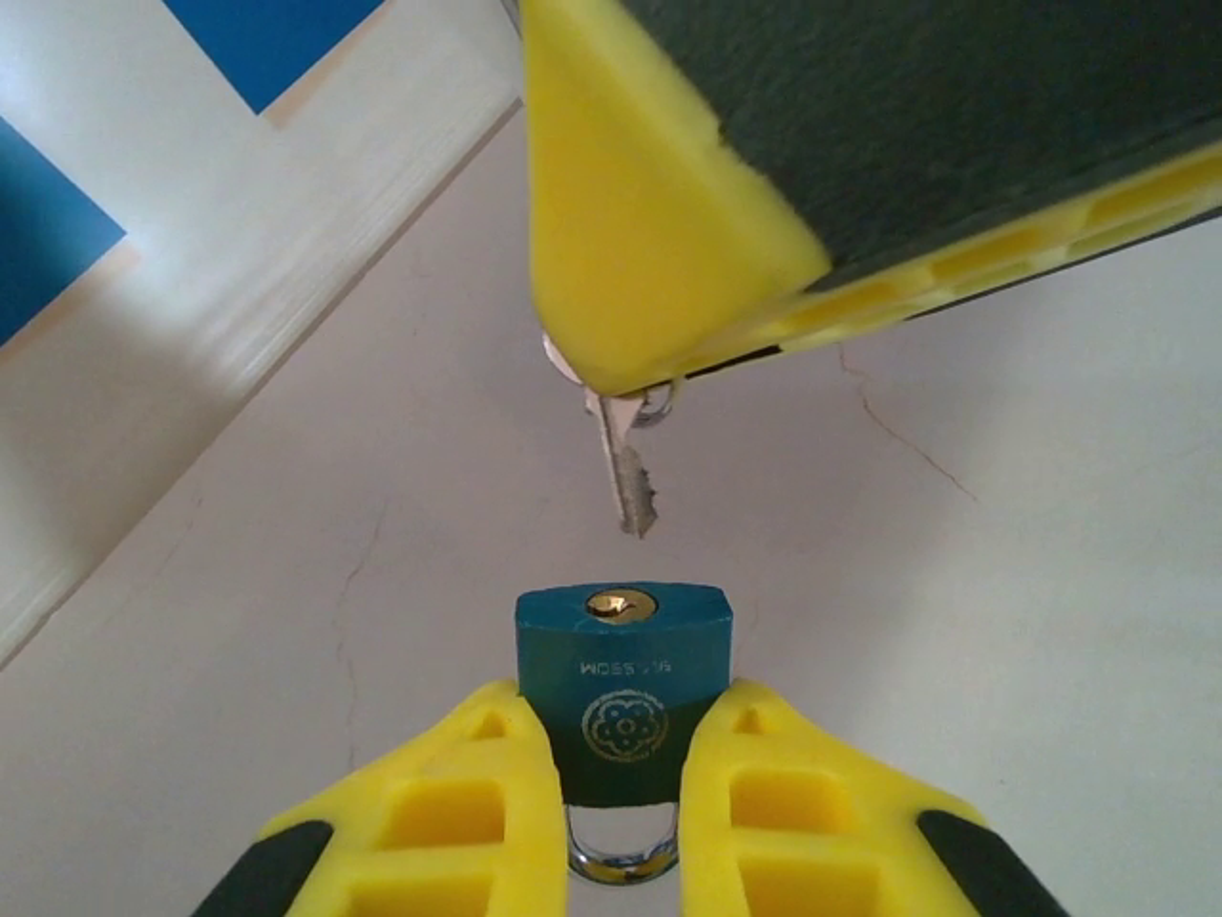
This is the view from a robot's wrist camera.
The small teal metal padlock at 621,660 — depth? Answer in a sentence. Answer: The estimated depth of the small teal metal padlock at 621,660 from the camera is 8.4 cm.
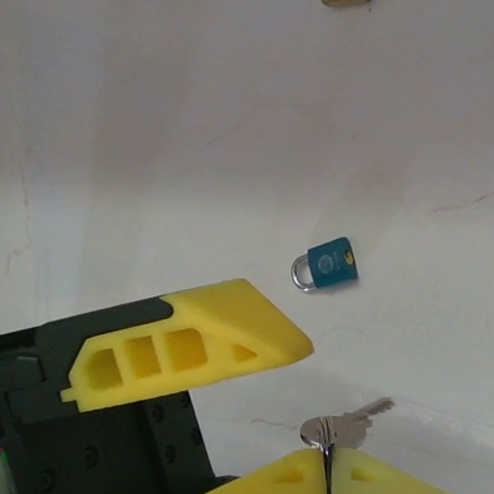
The small blue padlock at 332,262 — depth? Answer in a sentence. Answer: The estimated depth of the small blue padlock at 332,262 from the camera is 27.7 cm.
